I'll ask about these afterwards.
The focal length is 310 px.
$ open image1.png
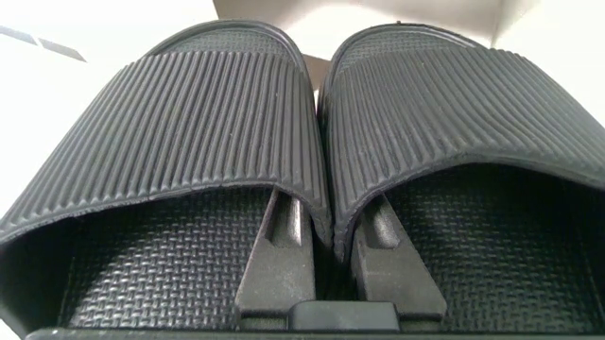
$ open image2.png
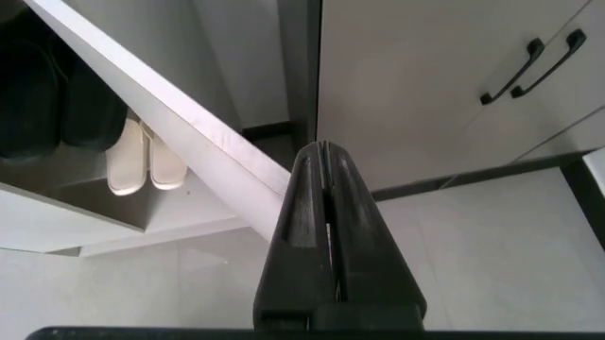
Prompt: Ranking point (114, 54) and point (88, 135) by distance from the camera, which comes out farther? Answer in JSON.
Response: {"result": "point (88, 135)"}

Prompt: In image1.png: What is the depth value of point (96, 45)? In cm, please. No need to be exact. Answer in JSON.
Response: {"result_cm": 71}

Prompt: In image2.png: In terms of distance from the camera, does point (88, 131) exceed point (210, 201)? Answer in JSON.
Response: {"result": false}

